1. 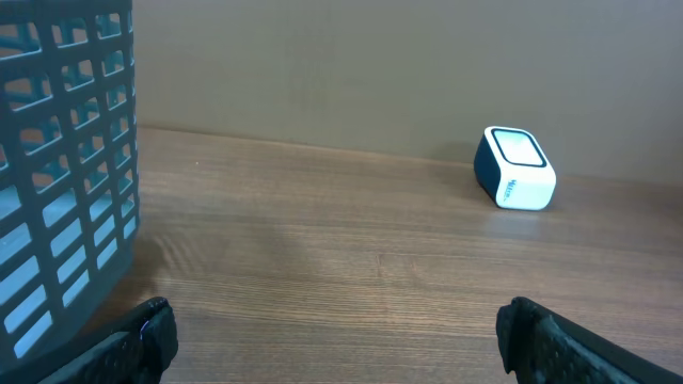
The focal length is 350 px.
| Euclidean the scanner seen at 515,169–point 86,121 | 50 centimetres |
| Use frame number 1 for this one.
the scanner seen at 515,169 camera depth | 50 centimetres |
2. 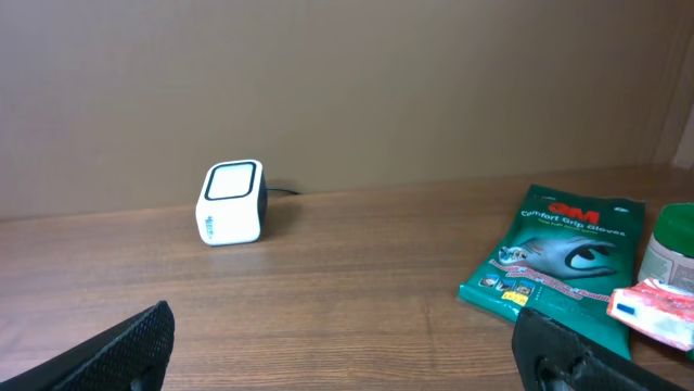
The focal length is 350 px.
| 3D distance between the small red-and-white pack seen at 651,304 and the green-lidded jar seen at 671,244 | 7 centimetres |
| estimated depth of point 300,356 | 32 centimetres |
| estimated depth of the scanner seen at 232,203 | 50 centimetres |
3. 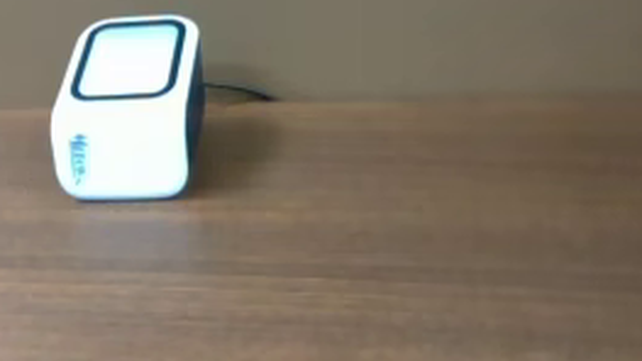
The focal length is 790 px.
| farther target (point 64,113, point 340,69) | point 340,69 |
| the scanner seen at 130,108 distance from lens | 50 centimetres |
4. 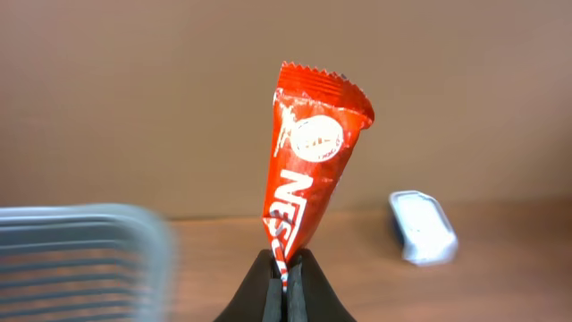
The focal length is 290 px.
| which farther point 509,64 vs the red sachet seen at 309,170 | point 509,64 |
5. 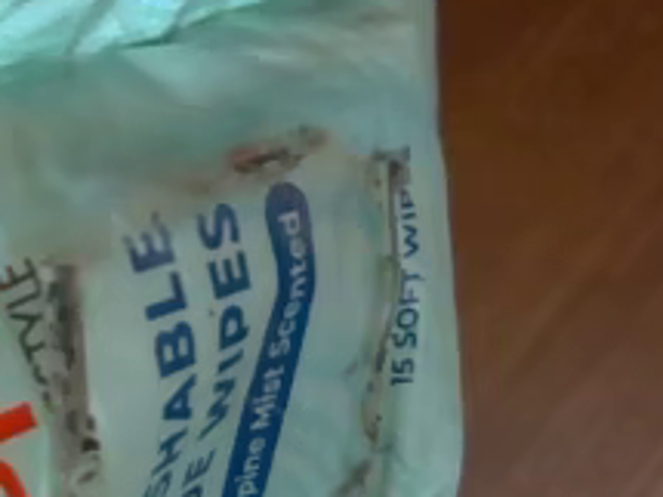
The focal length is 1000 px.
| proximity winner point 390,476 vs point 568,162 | point 390,476 |
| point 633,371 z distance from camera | 13 centimetres |
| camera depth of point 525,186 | 13 centimetres |
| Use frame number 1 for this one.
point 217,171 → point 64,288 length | 29 centimetres |
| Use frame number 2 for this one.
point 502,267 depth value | 38 centimetres |
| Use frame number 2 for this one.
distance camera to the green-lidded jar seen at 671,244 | 31 centimetres |
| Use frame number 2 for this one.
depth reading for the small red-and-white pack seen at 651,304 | 28 centimetres |
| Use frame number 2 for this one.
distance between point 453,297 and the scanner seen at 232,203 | 32 centimetres |
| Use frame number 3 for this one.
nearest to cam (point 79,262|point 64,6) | point 79,262 |
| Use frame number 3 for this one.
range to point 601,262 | 43 centimetres |
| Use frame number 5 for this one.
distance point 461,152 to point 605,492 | 5 centimetres |
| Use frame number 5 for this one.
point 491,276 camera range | 13 centimetres |
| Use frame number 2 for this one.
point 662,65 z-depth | 55 centimetres |
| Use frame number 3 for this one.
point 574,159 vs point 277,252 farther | point 574,159 |
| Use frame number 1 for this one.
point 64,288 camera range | 22 centimetres |
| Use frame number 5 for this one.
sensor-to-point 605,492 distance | 13 centimetres |
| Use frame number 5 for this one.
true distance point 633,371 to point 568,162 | 3 centimetres |
